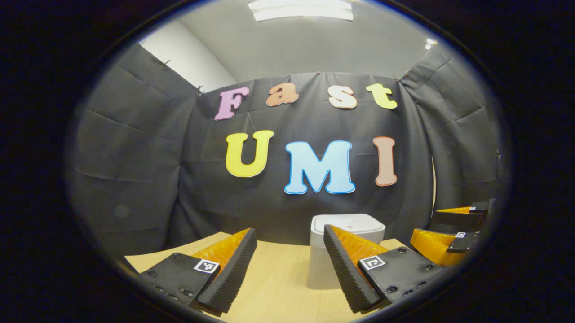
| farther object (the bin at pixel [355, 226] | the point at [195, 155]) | The point at [195, 155] |
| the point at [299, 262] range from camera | 55.7 centimeters |
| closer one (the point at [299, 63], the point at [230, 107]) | The point at [230, 107] |
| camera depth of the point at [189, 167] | 103.6 centimeters |
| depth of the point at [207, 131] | 107.9 centimeters |
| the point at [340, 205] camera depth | 77.6 centimeters |
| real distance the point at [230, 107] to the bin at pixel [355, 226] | 129.9 centimeters |
